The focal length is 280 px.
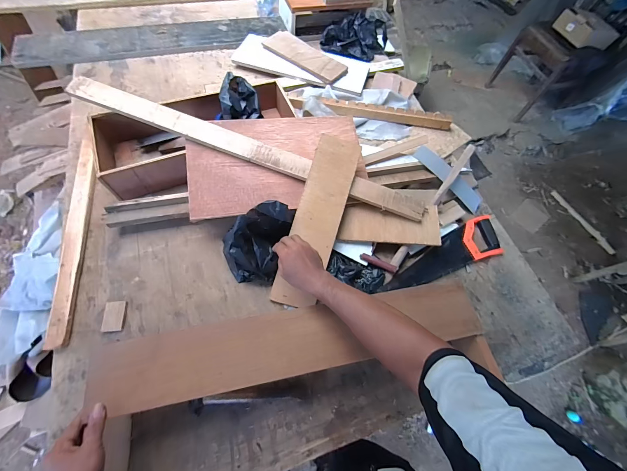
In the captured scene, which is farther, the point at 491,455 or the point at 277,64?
the point at 277,64

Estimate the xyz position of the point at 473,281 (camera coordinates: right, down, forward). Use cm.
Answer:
(44.5, 12.7, 76.8)

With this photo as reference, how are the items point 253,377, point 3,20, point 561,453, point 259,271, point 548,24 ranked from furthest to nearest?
1. point 548,24
2. point 3,20
3. point 259,271
4. point 253,377
5. point 561,453

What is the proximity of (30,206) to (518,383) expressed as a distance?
284.9cm

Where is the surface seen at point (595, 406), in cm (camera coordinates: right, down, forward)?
(133.8, 80.7, 131.1)

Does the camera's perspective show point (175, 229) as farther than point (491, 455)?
Yes

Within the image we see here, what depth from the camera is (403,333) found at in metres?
0.42

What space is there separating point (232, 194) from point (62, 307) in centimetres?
45.4

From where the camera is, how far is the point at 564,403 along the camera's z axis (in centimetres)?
134.4

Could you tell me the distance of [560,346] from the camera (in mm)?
705

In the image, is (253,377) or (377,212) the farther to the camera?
(377,212)

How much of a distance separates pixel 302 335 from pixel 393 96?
0.87 m

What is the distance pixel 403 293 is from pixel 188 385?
46.9 centimetres

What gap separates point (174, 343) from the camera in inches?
20.79

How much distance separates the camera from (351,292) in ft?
1.66

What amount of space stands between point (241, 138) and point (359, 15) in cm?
85.4

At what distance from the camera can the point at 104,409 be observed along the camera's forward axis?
465mm

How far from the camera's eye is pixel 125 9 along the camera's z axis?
119.1 cm

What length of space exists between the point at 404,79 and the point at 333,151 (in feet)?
1.99

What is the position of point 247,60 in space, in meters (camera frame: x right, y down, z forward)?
(-0.255, -0.678, 1.072)

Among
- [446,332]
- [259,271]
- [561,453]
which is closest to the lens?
[561,453]

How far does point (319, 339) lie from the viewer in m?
0.56

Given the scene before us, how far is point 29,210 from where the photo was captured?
5.442 feet
